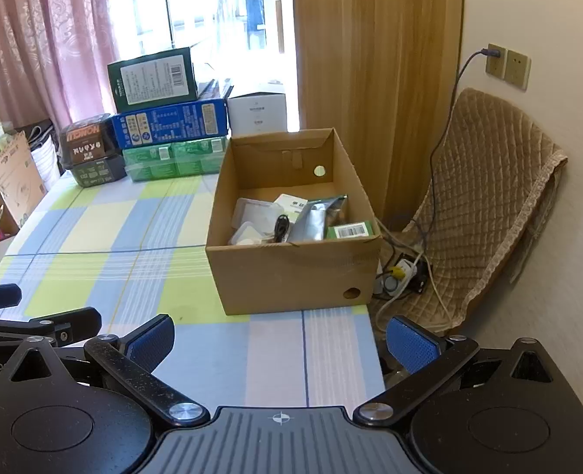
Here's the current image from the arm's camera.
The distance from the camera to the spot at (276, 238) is 0.535 meters.
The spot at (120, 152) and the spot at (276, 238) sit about 0.512 meters from each other.
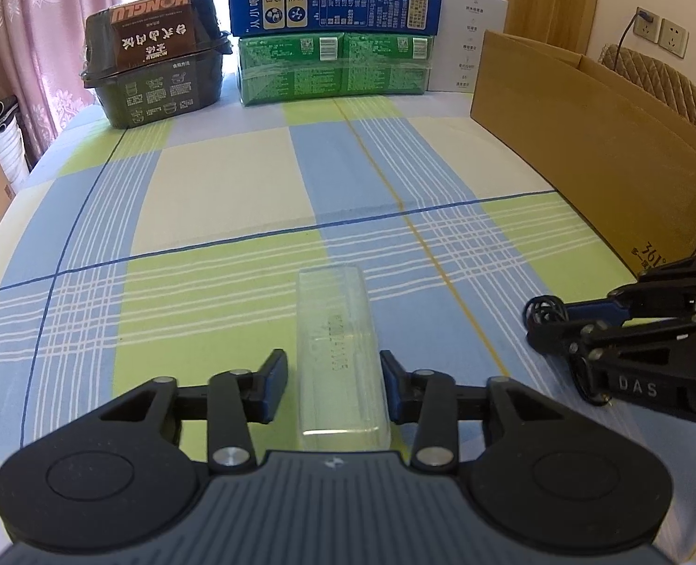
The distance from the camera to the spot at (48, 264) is 0.211 meters.
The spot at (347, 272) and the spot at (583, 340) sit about 0.125 meters from each other.
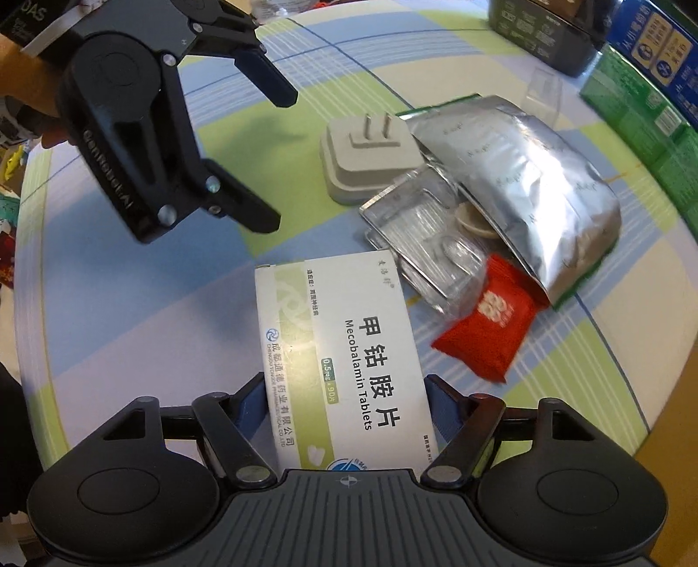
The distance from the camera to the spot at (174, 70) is 0.098 meters.
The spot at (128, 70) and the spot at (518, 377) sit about 0.241 meters from each other.
